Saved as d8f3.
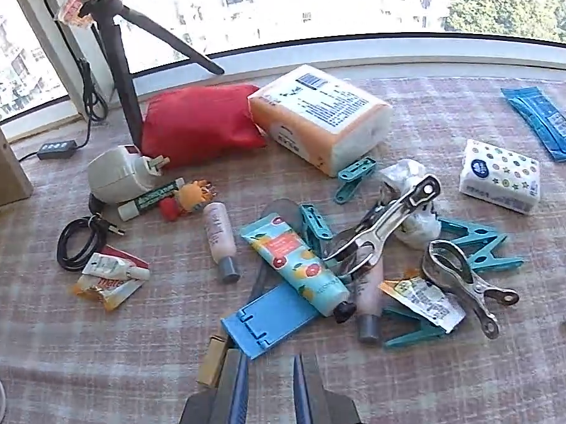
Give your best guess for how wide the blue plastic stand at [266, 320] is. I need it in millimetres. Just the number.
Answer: 37
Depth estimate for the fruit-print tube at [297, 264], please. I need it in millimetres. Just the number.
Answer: 284
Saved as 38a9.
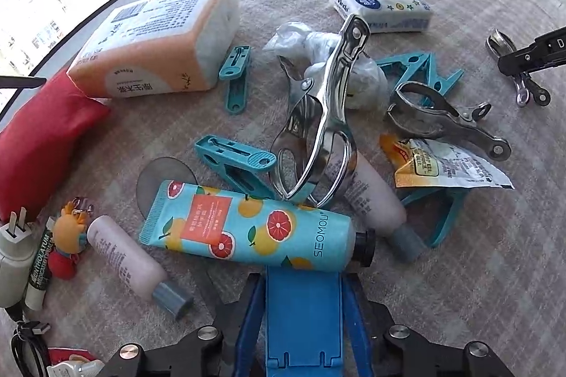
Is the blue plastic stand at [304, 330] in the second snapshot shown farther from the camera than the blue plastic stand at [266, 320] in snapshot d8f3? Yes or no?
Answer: No
